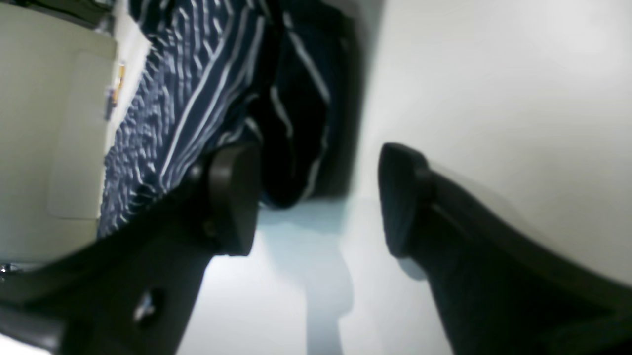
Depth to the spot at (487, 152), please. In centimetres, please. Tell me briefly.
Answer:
From the lens, the spot at (487, 152) is about 8.9 cm away.
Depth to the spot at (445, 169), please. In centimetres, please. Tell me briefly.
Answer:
From the lens, the spot at (445, 169) is about 9.8 cm away.
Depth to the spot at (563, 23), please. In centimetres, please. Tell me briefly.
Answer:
From the lens, the spot at (563, 23) is about 8.0 cm away.
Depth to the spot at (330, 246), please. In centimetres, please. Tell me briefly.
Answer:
From the lens, the spot at (330, 246) is about 13.0 cm away.
